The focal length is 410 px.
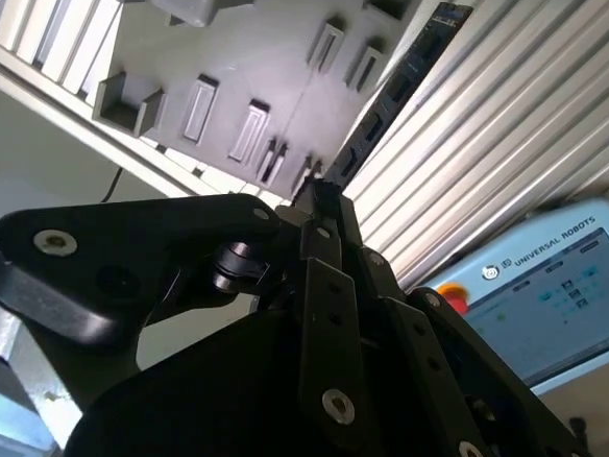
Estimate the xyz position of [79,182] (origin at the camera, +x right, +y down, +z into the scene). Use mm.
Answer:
(-717, -148, 1320)

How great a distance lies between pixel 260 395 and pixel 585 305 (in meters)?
0.469

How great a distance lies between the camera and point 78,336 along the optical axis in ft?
0.216

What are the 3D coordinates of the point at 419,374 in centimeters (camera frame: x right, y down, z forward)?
(2.2, 2.7, 7.6)

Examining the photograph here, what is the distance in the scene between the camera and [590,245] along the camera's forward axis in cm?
38.6

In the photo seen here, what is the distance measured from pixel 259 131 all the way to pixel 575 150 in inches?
11.37

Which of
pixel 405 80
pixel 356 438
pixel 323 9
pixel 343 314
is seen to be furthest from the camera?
pixel 323 9

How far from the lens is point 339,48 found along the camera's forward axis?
0.330 m

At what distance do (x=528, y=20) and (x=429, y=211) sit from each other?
0.181 metres

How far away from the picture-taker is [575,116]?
357 millimetres

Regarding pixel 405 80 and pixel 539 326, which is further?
pixel 539 326

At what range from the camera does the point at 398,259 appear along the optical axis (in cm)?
43.9

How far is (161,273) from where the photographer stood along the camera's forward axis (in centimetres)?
7.7

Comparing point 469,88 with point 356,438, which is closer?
point 356,438

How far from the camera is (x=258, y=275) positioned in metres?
0.110

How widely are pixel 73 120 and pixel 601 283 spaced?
21.10 inches

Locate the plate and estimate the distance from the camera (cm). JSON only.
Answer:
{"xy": [240, 71], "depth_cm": 34.2}

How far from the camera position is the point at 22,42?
34.6 cm
